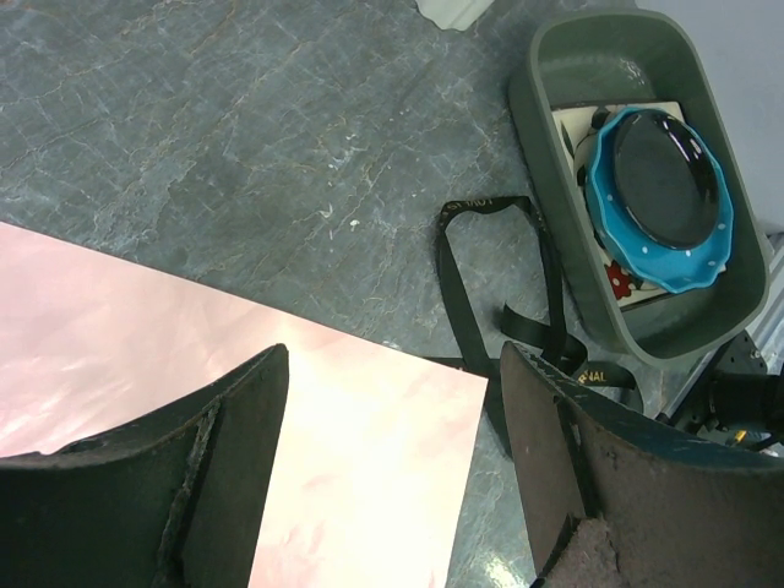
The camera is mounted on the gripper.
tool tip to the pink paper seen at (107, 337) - 25 centimetres
